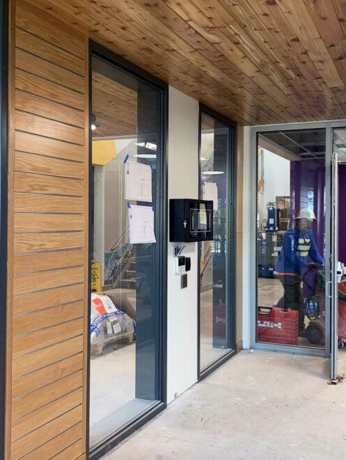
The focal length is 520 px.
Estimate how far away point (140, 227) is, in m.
3.609
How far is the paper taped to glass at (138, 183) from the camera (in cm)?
361.1
